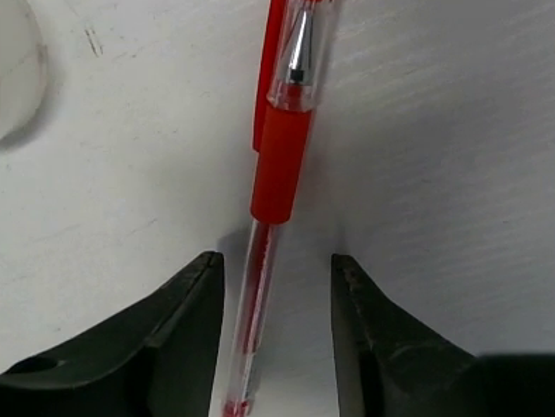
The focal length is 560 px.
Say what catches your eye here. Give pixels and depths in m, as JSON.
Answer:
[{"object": "pen", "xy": [281, 114], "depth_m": 0.126}]

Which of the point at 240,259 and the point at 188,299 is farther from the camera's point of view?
the point at 240,259

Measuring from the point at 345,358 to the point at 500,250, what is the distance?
5.7 centimetres

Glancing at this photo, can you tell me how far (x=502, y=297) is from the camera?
0.478 feet

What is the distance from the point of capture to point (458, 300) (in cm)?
14.9

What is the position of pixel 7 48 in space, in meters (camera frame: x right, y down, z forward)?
(-0.059, -0.035, 0.121)

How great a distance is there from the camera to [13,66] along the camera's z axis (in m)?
0.12

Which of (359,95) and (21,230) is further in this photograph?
(21,230)

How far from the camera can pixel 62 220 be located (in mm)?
160

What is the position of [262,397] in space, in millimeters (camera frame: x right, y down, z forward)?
(-5, 62, 182)

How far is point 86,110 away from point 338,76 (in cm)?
6.4

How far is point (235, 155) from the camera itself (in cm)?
13.9

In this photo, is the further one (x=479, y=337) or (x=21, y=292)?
(x=21, y=292)

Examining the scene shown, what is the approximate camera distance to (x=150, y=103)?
0.14 metres

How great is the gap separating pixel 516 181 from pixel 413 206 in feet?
0.08

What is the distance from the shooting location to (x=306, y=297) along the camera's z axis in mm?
158

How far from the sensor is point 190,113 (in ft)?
0.44

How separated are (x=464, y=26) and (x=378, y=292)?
5.8 centimetres
